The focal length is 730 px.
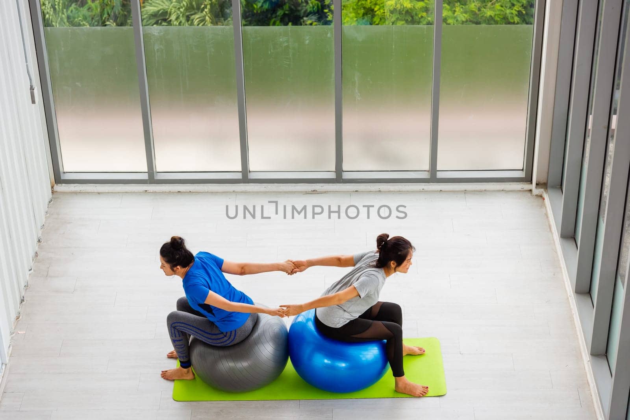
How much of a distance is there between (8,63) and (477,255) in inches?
151

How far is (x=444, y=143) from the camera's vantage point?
21.3 feet

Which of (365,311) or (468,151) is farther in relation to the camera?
(468,151)

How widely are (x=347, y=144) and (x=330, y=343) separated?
2.77 metres

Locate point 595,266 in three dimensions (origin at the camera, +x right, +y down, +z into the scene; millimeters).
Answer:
(1844, 368, 4762)

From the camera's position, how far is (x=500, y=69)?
6.20m

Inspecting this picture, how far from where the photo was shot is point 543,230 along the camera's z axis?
589 cm

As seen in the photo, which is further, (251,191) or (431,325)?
(251,191)

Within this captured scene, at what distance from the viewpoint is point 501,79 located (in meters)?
6.23

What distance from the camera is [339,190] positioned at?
6.58 m

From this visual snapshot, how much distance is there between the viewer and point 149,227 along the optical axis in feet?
20.0

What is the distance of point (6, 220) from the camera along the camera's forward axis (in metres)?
5.09

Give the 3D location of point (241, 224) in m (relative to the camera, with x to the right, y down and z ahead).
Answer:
(-0.62, 0.12, 6.12)

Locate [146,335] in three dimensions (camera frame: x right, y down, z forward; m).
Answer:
(-1.12, 0.84, 4.85)

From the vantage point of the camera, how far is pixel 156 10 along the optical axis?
20.0 ft

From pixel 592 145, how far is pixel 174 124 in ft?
11.8

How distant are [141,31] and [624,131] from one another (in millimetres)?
4052

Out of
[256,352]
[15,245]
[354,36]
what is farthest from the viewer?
[354,36]

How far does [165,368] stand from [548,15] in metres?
4.02

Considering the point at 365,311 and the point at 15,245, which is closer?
the point at 365,311

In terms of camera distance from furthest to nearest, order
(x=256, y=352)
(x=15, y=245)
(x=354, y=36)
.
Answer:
1. (x=354, y=36)
2. (x=15, y=245)
3. (x=256, y=352)

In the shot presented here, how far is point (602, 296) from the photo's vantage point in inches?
167

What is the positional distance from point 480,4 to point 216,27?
7.24ft
